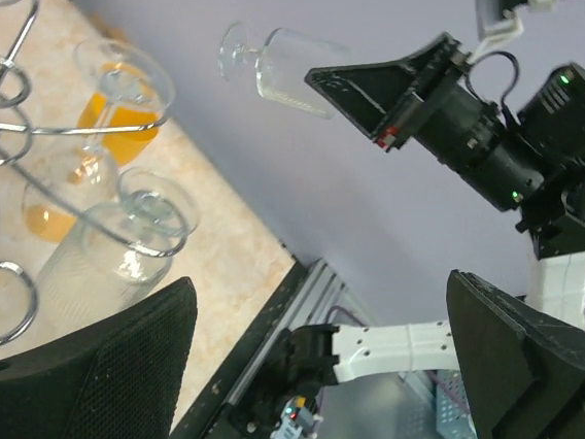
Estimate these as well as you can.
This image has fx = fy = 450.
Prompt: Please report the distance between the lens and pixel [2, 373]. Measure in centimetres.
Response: 7.3cm.

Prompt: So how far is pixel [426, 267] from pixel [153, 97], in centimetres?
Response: 66.6cm.

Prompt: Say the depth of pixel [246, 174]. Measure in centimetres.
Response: 94.2cm.

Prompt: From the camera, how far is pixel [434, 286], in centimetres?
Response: 87.7cm.

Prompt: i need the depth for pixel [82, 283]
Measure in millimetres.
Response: 296mm.

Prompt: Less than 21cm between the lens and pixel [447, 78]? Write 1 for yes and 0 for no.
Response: 0

